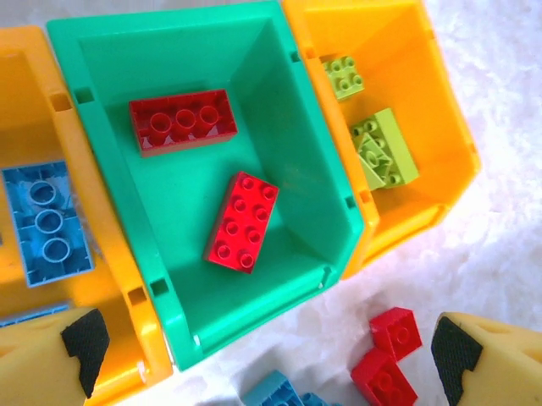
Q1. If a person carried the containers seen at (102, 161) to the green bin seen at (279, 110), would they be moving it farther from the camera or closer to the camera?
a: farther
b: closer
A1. a

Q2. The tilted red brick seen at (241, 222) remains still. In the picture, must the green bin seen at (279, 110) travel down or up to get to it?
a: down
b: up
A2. a

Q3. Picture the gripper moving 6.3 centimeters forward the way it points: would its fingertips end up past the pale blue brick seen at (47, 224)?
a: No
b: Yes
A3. a

